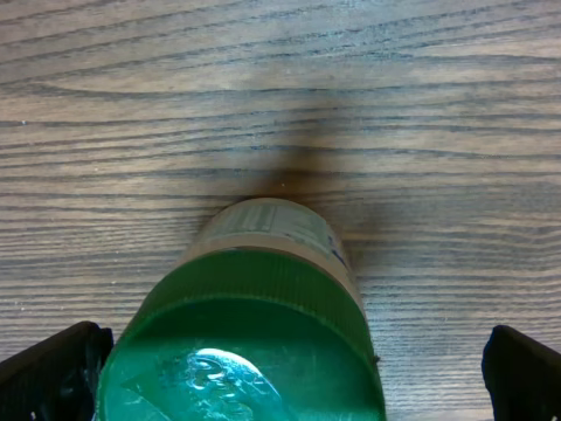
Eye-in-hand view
**Please tell me whether the point at (43, 81) or the point at (286, 388) is farther from the camera.**
the point at (43, 81)

**At what distance from the camera does the point at (410, 153) appear?**
approximately 5.9 in

**What depth would a depth sensor at the camera report for the point at (410, 91)?**
approximately 5.6 in

**The point at (276, 59) is how far from the camera?**
approximately 5.6 in

**Camera-to-point at (73, 53) range?**
approximately 5.8 in

**Give the depth of the point at (531, 45) relative to the camera.**
approximately 5.3 in

